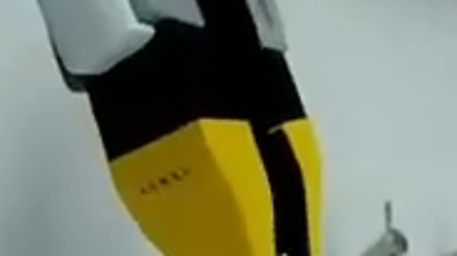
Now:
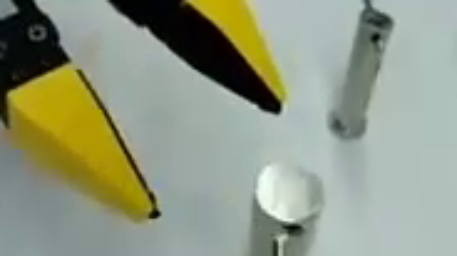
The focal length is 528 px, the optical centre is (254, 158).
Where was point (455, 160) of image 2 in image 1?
out of view
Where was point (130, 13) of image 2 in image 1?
moved
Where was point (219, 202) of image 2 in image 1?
out of view
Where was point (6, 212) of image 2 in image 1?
out of view
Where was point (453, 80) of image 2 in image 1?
out of view
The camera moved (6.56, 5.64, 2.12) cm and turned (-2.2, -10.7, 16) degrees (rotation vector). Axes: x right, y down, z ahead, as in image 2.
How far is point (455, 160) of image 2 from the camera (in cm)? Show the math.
Match in image 1: out of view, so can't triangulate
Estimated depth: about 23.5 cm
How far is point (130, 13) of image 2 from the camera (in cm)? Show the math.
Match in image 1: it moved, so can't triangulate
Estimated depth: about 17.3 cm
